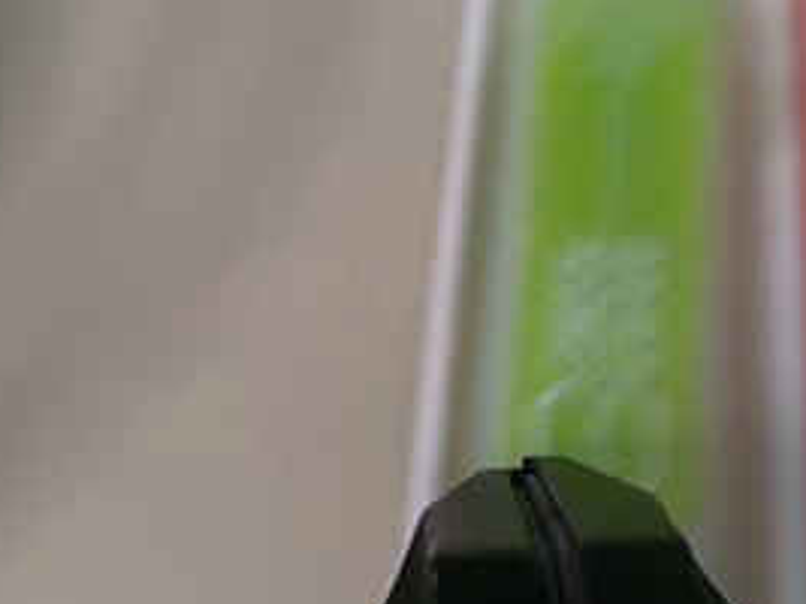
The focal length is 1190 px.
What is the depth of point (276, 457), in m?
0.127
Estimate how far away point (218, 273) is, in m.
0.138
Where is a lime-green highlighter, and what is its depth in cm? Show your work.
Position in the image: (623, 70)
Opposite edges: (505, 238), (716, 248)
Size in pixels = √((716 - 505)² + (248 - 238)²) = 211 px
True size ≈ 2.1 cm
Depth = focal length · true size / size in pixels = 1190 · 2.1 / 211 = 11.8 cm
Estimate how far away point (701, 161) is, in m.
0.122
